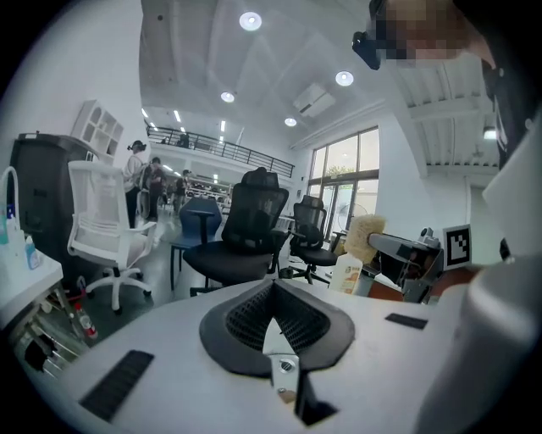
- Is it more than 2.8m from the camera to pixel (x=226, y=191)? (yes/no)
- Yes.
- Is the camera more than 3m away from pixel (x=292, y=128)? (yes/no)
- Yes.
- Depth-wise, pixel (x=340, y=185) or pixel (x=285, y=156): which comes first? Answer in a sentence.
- Comparing pixel (x=340, y=185) with pixel (x=285, y=156), the nearer to the camera is pixel (x=340, y=185).
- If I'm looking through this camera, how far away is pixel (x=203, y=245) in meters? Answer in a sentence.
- The camera is separated from pixel (x=203, y=245) by 0.83m.
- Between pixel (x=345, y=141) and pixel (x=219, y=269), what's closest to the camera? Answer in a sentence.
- Checking pixel (x=345, y=141) against pixel (x=219, y=269), the one with less depth is pixel (x=219, y=269).
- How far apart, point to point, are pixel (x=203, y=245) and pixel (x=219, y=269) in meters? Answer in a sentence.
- Pixel (x=203, y=245) and pixel (x=219, y=269) are 0.32m apart.
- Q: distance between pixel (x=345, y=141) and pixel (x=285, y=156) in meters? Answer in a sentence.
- The direct distance between pixel (x=345, y=141) and pixel (x=285, y=156) works out to 2.98m.
